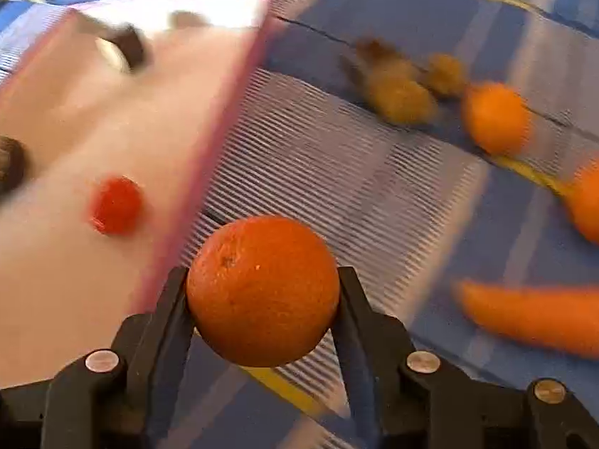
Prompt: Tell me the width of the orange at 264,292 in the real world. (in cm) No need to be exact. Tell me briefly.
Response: Around 4 cm across.

